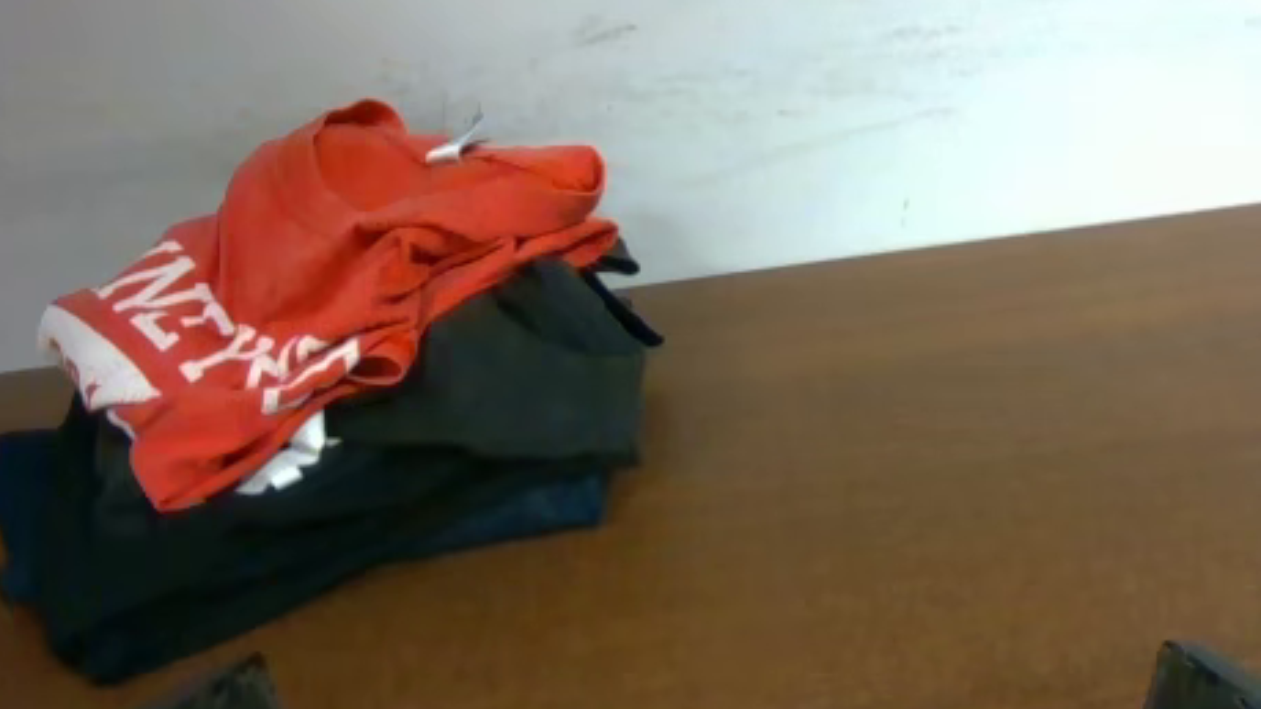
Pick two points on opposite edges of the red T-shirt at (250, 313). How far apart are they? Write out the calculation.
Real span ~ 21.0 cm
Edges: (98, 408), (516, 149)
Apparent span = sqrt((516 - 98)**2 + (408 - 149)**2) = 492 px
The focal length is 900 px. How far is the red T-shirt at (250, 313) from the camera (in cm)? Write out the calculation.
Distance = focal length * real span / apparent span = 900 * 21.0 / 492 = 38.4 cm
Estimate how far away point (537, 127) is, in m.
0.580
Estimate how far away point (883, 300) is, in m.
0.565
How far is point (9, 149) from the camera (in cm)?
57.5
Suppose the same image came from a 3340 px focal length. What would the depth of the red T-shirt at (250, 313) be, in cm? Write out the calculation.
Distance = focal length * real span / apparent span = 3340 * 21.0 / 492 = 142.6 cm
